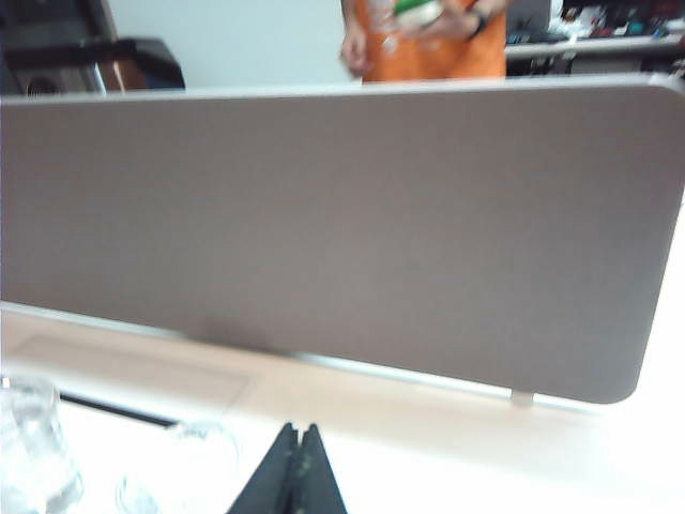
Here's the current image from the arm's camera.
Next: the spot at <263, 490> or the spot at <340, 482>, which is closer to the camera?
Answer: spot at <263, 490>
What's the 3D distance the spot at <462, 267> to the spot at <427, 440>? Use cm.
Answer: 18.8
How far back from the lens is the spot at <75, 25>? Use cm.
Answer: 231.2
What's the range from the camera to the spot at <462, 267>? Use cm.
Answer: 46.8
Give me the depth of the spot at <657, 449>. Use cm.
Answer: 47.2
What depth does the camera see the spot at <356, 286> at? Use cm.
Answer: 52.7
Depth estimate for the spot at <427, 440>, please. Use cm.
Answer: 50.9
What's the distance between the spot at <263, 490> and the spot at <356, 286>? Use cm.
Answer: 44.8
